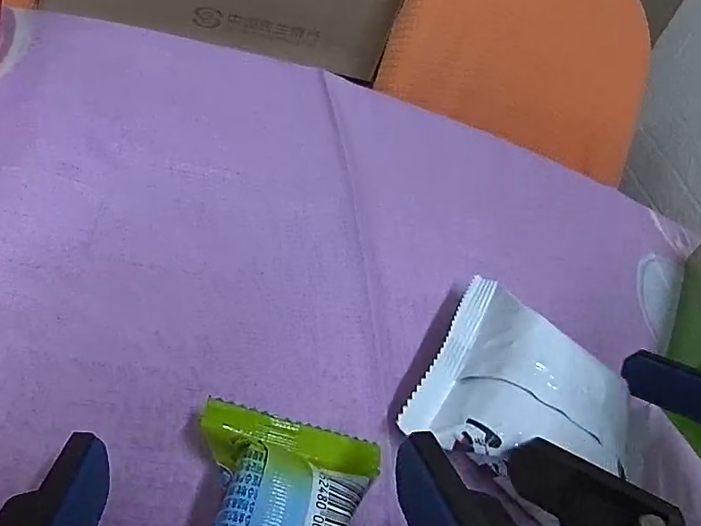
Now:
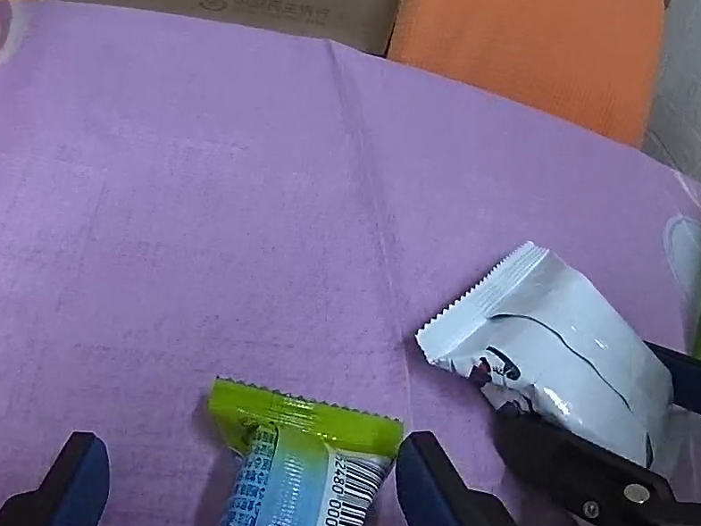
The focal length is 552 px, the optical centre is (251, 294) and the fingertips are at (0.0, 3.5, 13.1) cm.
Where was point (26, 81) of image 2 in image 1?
[29, 94]
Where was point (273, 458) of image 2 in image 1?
[263, 475]
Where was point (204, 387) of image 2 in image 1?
[194, 405]
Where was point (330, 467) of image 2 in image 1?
[314, 485]
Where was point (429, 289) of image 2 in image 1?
[410, 319]
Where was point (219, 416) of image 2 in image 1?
[210, 433]
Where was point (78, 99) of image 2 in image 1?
[79, 115]
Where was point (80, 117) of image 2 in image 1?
[81, 133]
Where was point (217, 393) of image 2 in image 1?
[208, 411]
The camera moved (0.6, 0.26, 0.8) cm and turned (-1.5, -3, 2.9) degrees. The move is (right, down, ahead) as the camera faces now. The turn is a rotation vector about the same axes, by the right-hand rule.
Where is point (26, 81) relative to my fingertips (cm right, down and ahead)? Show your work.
Same point in image 1: (29, 94)
Lens distortion: large, but it has little effect on this depth
Without the rotation = (29, 94) rotated by (1.5, 3, -2.9) degrees = (50, 92)
Parallax in x = 50 − 26 = 24 px
Pixels from centre = 50 − 251 = -201 px
Depth = (focal length × move right − pixels from centre × move ahead) ÷ parallax = (552 × 0.6 − (-201) × 0.8) ÷ 24 = (331.2 − (-160.8)) ÷ 24 = 492 ÷ 24 = 20.5 cm
Right of the camera ≈ -9.4 cm
Down from the camera ≈ -8.9 cm
From the fingertips = (right, down, depth) − fingertips = (-9.4, -8.9, 20.5) − (0.0, 3.5, 13.1) = (-9.4, -12.4, 7.4) cm
Between the fingers? no
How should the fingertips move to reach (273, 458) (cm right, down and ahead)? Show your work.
Same point in image 1: (263, 475)
Lens distortion: small
Without the rotation = (263, 475) rotated by (1.5, 3, -2.9) degrees = (300, 458)
Parallax in x = 300 − 273 = 27 px
Pixels from centre = 300 − 251 = 49 px
Depth = (focal length × move right − pixels from centre × move ahead) ÷ parallax = (552 × 0.6 − 49 × 0.8) ÷ 27 = (331.2 − 39.2) ÷ 27 = 292 ÷ 27 = 10.8 cm
Right of the camera = (x − centre x) × depth ÷ focal length = (273 − 251) × 10.8 ÷ 552 = 0.4 cm
Down from the camera = (y − centre y) × depth ÷ focal length = (458 − 294) × 10.8 ÷ 552 = 3.2 cm
From the fingertips = (right, down, depth) − fingertips = (0.4, 3.2, 10.8) − (0.0, 3.5, 13.1) = (0.4, -0.3, -2.3) cm
Between the fingers? yes
